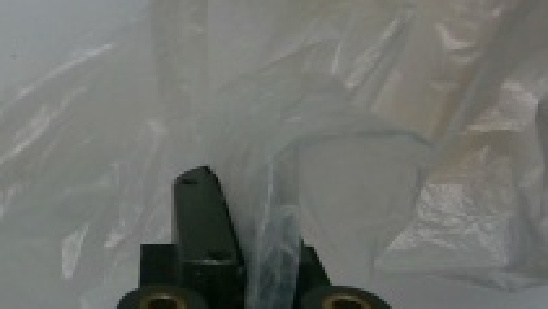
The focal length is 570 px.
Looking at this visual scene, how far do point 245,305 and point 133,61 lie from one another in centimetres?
23.9

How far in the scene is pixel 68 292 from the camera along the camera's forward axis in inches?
8.93

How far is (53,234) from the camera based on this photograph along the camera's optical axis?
9.29 inches

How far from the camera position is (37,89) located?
27.4 centimetres

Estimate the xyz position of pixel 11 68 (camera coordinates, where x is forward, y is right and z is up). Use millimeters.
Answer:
(289, -143, 47)

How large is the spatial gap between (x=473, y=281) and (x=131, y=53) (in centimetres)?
20.1

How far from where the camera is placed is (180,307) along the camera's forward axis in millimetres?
67

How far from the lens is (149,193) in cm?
25.1

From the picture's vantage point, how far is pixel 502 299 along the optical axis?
0.276 meters

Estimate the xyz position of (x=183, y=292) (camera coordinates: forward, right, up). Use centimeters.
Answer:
(6.9, -1.1, -1.7)

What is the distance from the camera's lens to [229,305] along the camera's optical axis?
0.077 m

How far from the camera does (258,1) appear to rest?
0.160 m

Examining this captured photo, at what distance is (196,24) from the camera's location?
160mm

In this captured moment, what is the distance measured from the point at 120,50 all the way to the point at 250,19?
0.519 ft

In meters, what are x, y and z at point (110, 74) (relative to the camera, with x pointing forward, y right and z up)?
(0.288, -0.086, 0.043)
